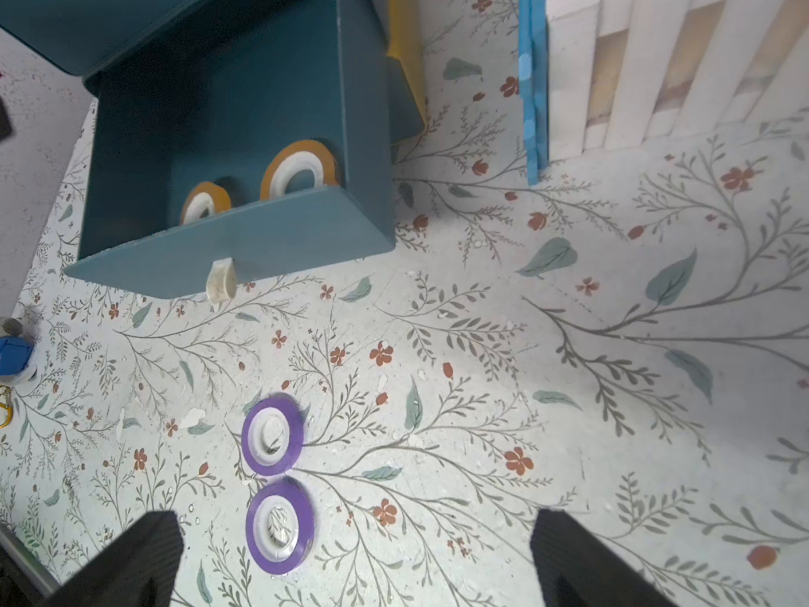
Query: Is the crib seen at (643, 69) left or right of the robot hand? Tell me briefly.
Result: Right, that's it.
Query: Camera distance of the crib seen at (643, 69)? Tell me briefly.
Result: Roughly 7.2 inches.
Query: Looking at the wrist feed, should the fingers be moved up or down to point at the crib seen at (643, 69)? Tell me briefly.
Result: Up, as the camera sees it.
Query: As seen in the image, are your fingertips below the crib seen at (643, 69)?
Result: Yes.
